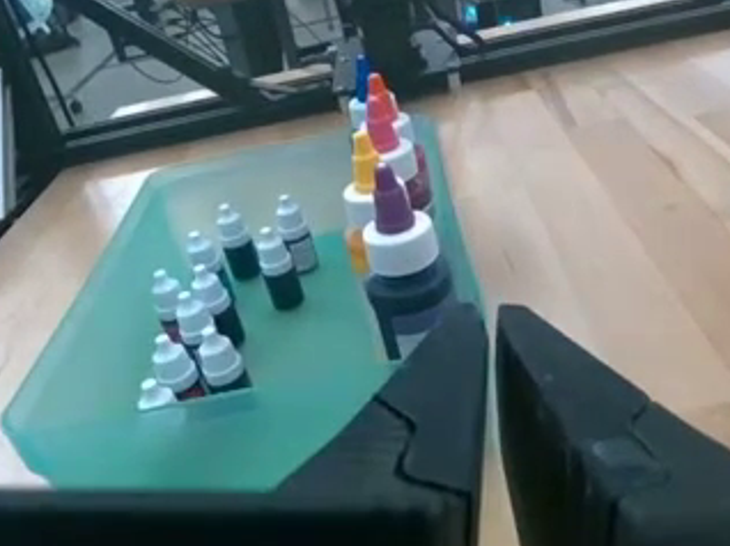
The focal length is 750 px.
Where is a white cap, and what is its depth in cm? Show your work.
Location: (402, 253)
Edges: (366, 255), (435, 238)
Span in the image = sqrt((435 - 366)^2 + (255 - 238)^2) = 71 px
True span: about 2.6 cm
Distance from the camera = focal length * true span / span in the image = 750 * 2.6 / 71 = 27.5 cm
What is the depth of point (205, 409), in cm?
26.3
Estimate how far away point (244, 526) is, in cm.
3.6
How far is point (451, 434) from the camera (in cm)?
6.8
